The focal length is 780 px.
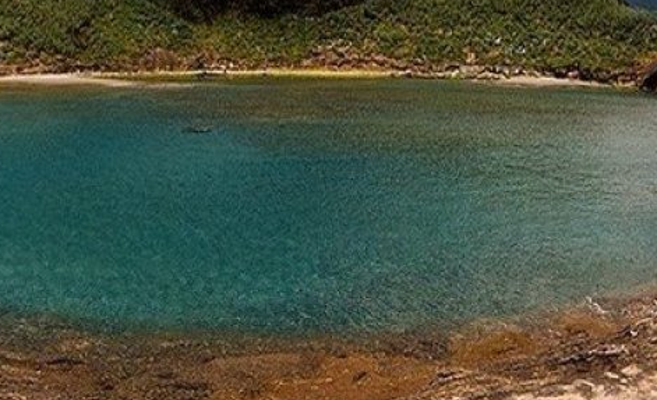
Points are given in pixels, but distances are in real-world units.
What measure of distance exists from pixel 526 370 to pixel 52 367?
388 inches

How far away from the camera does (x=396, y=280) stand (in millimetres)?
22646

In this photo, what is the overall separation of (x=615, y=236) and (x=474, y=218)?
4599mm

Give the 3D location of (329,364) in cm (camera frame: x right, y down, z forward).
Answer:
(-4, 359, 1775)

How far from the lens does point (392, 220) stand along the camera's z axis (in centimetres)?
2856

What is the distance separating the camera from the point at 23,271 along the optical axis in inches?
870

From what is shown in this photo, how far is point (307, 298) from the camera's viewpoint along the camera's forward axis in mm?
21142

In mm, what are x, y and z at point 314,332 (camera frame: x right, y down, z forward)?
(-403, 3151, 19230)

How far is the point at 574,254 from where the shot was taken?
26.2 m

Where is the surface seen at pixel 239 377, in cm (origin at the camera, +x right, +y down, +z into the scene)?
(-195, 374, 1686)

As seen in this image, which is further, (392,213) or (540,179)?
(540,179)

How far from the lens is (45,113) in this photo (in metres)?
54.4

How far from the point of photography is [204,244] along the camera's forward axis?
25.1 m

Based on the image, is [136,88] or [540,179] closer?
[540,179]

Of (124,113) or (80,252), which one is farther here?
(124,113)

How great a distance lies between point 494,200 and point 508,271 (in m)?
8.49

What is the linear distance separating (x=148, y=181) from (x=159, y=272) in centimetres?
1180

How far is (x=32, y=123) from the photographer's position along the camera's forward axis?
4959 centimetres

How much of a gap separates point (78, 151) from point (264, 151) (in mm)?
9920

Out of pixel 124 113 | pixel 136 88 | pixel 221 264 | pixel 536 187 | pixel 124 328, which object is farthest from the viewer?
pixel 136 88

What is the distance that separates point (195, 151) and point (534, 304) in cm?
2321

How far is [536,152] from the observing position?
43.5 meters

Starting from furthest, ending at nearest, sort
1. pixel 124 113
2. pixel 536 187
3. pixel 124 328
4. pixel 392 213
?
pixel 124 113, pixel 536 187, pixel 392 213, pixel 124 328
